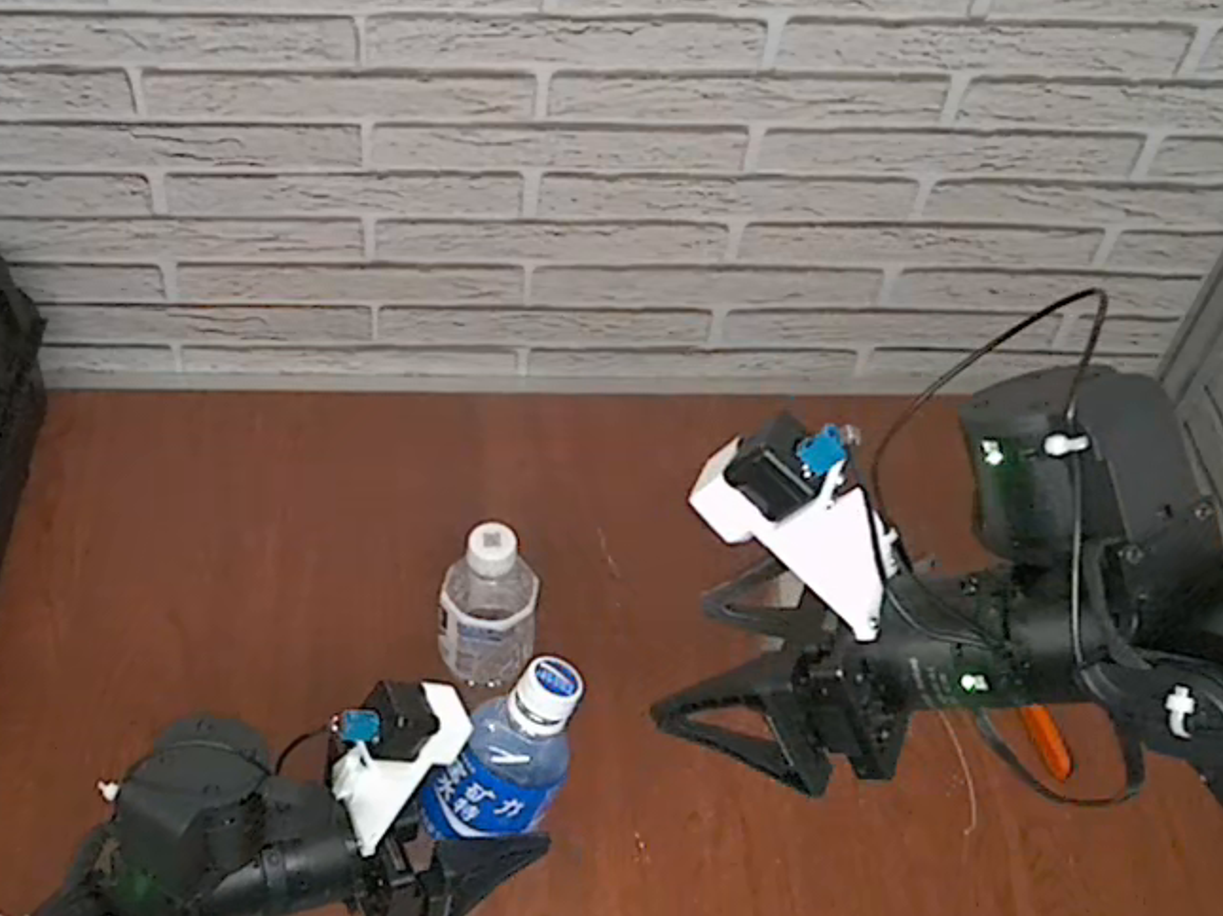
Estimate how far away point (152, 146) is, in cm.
108.1
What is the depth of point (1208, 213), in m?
1.123
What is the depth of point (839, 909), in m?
0.928
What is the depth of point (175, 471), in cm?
117.3
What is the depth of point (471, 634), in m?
0.878
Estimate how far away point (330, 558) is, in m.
1.108
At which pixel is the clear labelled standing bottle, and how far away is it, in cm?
(490, 615), 87.1 cm
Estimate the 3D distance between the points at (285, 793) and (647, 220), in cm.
67.3
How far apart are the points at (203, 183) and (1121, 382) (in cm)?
79.1
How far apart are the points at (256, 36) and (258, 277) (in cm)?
23.1
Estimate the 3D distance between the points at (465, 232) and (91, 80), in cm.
31.8
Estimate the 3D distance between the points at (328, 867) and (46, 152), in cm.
65.7
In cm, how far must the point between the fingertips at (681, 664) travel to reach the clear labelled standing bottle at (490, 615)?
24.5
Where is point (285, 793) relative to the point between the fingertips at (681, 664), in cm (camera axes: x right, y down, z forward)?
-18.4, 5.9, -0.4
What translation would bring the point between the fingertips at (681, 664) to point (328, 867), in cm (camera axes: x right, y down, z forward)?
-17.0, 11.1, 6.4
